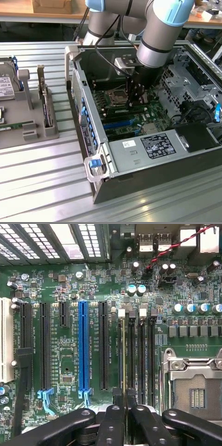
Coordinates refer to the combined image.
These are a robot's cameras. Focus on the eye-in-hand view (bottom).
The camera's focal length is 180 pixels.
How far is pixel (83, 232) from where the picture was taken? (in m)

0.140 m.

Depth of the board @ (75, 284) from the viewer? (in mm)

195 mm.

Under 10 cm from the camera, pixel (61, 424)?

Yes.

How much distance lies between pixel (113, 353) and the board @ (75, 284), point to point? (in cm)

8.3 cm.

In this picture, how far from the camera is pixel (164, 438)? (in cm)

7.4 cm.

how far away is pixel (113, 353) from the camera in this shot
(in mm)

191 mm.

